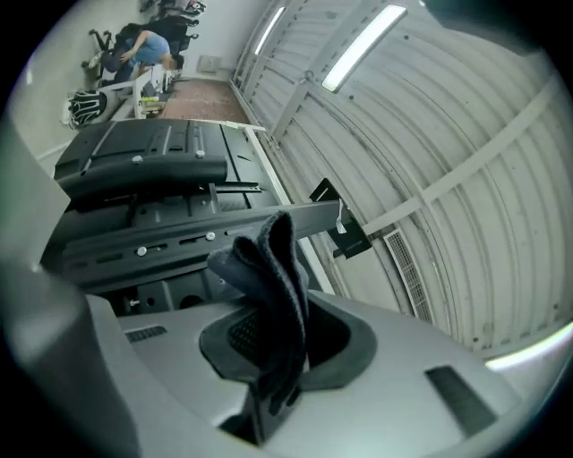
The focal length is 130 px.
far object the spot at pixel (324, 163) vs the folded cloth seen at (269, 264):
spot at pixel (324, 163)
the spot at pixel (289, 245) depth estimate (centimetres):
7.7
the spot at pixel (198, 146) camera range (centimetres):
23.7
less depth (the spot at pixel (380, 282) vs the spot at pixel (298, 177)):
spot at pixel (380, 282)
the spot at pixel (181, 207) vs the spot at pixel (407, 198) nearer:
spot at pixel (181, 207)
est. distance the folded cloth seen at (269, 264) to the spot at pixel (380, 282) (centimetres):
137.3
